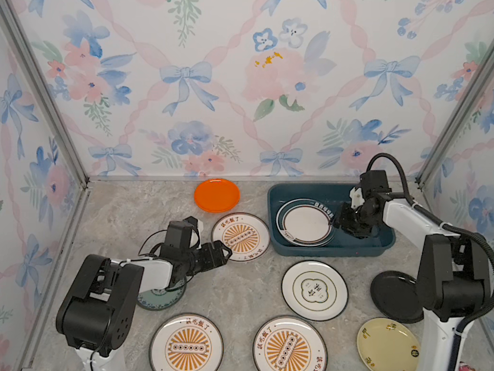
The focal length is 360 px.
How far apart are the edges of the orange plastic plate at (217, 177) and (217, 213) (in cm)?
13.0
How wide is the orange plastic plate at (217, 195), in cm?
15.4
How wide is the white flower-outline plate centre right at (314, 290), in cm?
18.4
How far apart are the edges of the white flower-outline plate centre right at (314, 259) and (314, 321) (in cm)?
17.6
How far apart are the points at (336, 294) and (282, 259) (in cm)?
17.6
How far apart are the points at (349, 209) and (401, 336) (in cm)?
34.2
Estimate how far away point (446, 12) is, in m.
0.856
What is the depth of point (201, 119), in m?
1.088
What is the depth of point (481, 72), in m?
0.943
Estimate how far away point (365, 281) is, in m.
0.982
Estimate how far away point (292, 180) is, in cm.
124.4
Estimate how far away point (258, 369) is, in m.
0.821
